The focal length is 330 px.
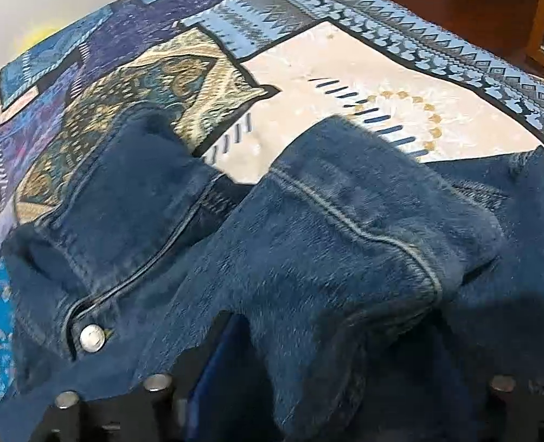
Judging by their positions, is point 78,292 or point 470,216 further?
point 78,292

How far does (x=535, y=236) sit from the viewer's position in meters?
0.101

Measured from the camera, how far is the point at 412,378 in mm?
94

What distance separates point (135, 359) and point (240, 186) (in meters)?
0.113

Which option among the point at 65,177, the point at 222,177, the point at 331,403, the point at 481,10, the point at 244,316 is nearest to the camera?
the point at 331,403

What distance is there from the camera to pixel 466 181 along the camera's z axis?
0.135m

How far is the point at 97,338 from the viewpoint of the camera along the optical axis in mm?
186

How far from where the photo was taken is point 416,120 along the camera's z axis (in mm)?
165

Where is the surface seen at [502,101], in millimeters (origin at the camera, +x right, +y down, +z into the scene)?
(135, -75, 156)

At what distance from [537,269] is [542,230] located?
1.7cm

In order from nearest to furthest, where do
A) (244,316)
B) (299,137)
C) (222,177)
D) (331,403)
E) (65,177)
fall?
1. (331,403)
2. (244,316)
3. (299,137)
4. (222,177)
5. (65,177)

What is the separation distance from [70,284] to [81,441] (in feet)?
0.559

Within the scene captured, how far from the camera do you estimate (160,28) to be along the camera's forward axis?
0.329m

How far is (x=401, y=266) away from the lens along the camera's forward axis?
0.305 feet

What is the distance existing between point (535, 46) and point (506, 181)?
1153 mm

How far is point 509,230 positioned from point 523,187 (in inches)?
0.89

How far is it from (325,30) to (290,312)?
0.253 m

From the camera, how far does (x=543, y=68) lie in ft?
2.554

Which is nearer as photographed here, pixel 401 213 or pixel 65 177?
pixel 401 213

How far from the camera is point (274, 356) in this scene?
0.103 metres

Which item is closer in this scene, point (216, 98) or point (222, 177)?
point (222, 177)

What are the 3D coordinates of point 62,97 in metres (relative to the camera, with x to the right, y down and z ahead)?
(-0.255, -0.144, 0.319)

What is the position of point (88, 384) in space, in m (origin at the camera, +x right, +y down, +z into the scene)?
(-0.125, 0.102, 0.174)
